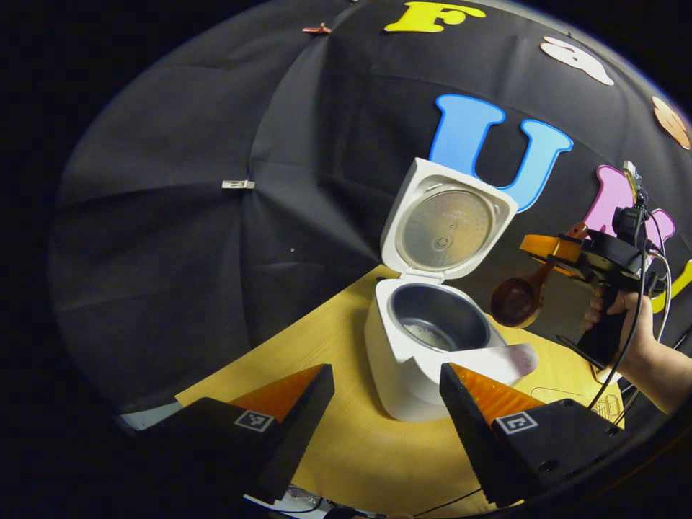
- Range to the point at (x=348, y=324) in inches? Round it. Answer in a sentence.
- The camera sees the point at (x=348, y=324) at a depth of 20 in.
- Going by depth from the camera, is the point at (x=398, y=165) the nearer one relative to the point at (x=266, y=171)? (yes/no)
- Yes
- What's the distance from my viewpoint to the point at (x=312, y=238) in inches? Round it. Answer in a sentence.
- The photo places the point at (x=312, y=238) at a depth of 30 in.
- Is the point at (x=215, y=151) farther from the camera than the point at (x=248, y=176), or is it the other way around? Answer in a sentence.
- Between the point at (x=248, y=176) and the point at (x=215, y=151), the one that lies farther from the camera is the point at (x=248, y=176).
